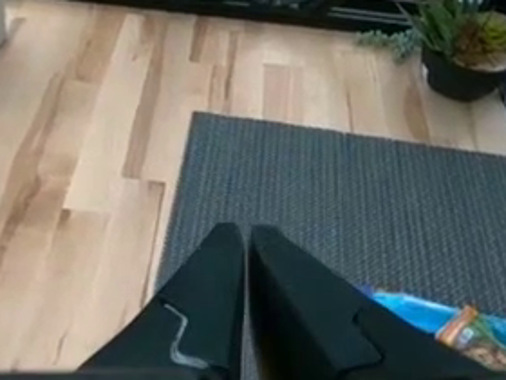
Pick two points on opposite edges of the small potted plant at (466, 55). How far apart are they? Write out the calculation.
True size ~ 11.5 cm
Edges: (418, 13), (500, 85)
Apparent size = sqrt((500 - 418)**2 + (85 - 13)**2) = 109 px
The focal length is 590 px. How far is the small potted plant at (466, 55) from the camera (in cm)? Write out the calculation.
Distance = focal length * true size / apparent size = 590 * 11.5 / 109 = 62.2 cm
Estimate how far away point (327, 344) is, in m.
0.063
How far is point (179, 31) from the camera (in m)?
0.711
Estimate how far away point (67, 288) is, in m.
0.465
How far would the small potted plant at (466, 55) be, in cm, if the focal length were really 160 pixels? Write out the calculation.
Distance = focal length * true size / apparent size = 160 * 11.5 / 109 = 16.9 cm
